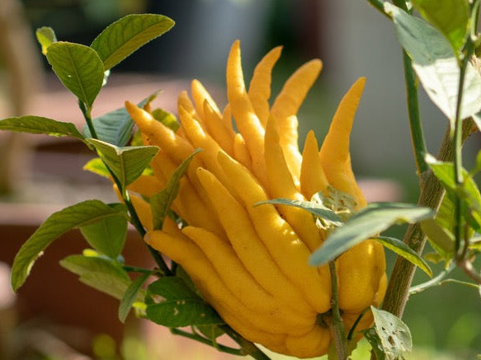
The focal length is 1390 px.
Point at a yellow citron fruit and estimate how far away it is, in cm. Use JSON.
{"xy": [252, 231], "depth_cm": 81.2}
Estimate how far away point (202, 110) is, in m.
0.874
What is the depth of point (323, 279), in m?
0.810
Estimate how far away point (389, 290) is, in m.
0.839
